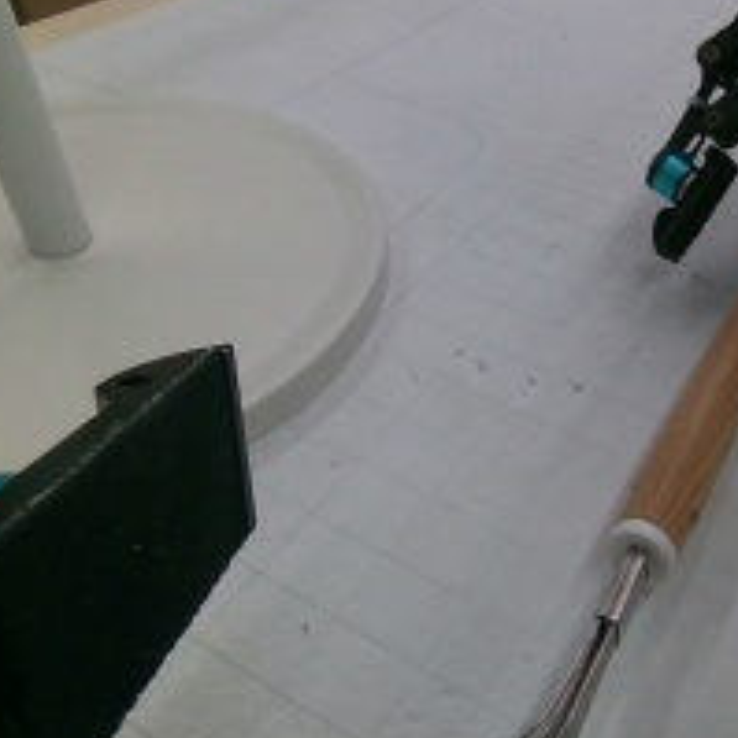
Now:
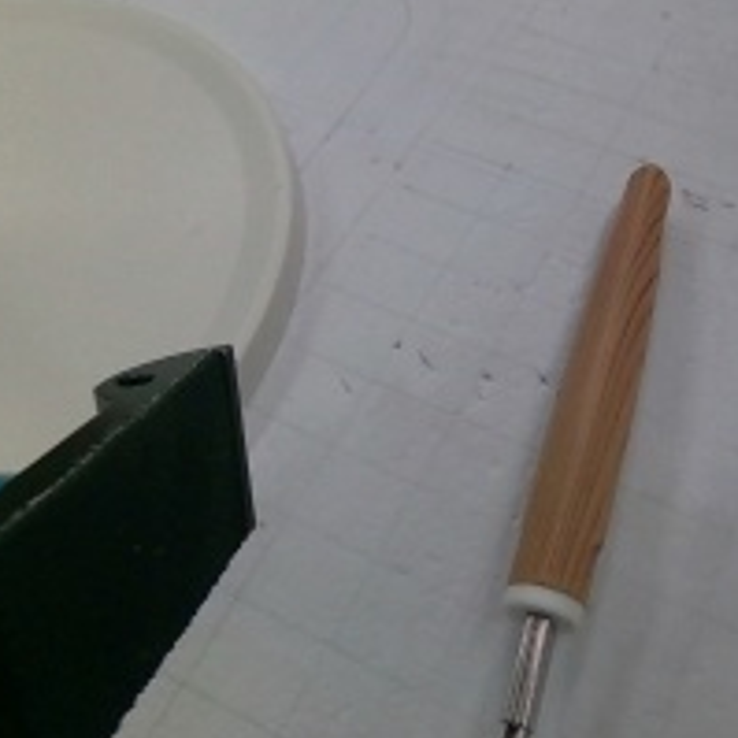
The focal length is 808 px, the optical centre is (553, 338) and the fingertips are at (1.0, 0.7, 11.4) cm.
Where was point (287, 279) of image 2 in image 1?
[372, 301]
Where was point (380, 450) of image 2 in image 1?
[439, 422]
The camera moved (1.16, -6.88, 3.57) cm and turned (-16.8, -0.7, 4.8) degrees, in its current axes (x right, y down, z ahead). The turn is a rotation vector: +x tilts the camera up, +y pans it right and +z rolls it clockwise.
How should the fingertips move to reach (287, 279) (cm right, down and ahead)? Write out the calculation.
Same point in image 1: (372, 301)
Lens distortion: small
Without the rotation = (372, 301) rotated by (16.8, 0.7, -4.8) degrees = (360, 70)
Parallax in y = 70 - 279 = -209 px
Pixels from centre = 70 - 338 = -268 px
Depth = (focal length * move down - pixels from centre * move ahead) / parallax = (808 * (-6.88) - (-268) * 3.57) / (-209) = (-5559.04 - (-956.76)) / (-209) = -4602.28 / (-209) = 22.0 cm
Right of the camera = (x - centre x) * depth / focal length = (287 - 553) * 22.0 / 808 = -7.2 cm
Down from the camera = (y - centre y) * depth / focal length = (279 - 338) * 22.0 / 808 = -1.6 cm
From the fingertips = (right, down, depth) - fingertips = (-7.2, -1.6, 22.0) - (1.0, 0.7, 11.4) = (-8.2, -2.3, 10.6) cm
Between the fingers? no
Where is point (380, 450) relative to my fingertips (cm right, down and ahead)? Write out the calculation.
Same point in image 1: (439, 422)
Lens distortion: small
Without the rotation = (439, 422) rotated by (16.8, 0.7, -4.8) degrees = (445, 192)
Parallax in y = 192 - 450 = -258 px
Pixels from centre = 192 - 338 = -146 px
Depth = (focal length * move down - pixels from centre * move ahead) / parallax = (808 * (-6.88) - (-146) * 3.57) / (-258) = (-5559.04 - (-521.22)) / (-258) = -5037.82 / (-258) = 19.5 cm
Right of the camera = (x - centre x) * depth / focal length = (380 - 553) * 19.5 / 808 = -4.2 cm
Down from the camera = (y - centre y) * depth / focal length = (450 - 338) * 19.5 / 808 = 2.7 cm
From the fingertips = (right, down, depth) - fingertips = (-4.2, 2.7, 19.5) - (1.0, 0.7, 11.4) = (-5.2, 2.0, 8.1) cm
Between the fingers? no
